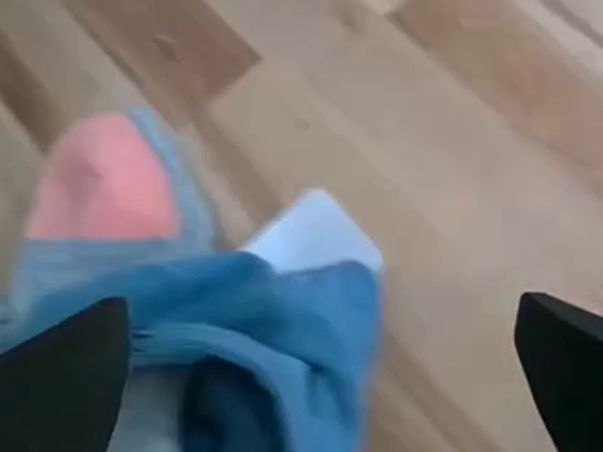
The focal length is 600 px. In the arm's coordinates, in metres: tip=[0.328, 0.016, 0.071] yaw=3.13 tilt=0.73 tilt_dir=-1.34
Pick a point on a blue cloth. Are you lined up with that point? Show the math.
Blue cloth: at (271, 333)
Spot straight below the gripper: (362, 352)
Offset right in the image ≈ -0.022 m
Offset up in the image ≈ 0.004 m
Image right, in the arm's axes = (cos(yaw), sin(yaw)) = (cos(3.13), sin(3.13)) = (-1.000, 0.012)
Image up, in the arm's axes = (-sin(yaw), cos(yaw)) = (-0.012, -1.000)
Move = offset right × image right + offset up × image up = -0.022 × (-1.000, 0.012) + 0.004 × (-0.012, -1.000) = (0.022, -0.004) m
New position = tip + move = (0.328, 0.016) + (0.022, -0.004) = (0.350, 0.012) m
Distance to move = √(0.022² + (-0.004)²) = 0.022 m
Lined up (within 0.02 m)? 0.022 ≥ 0.02, so no
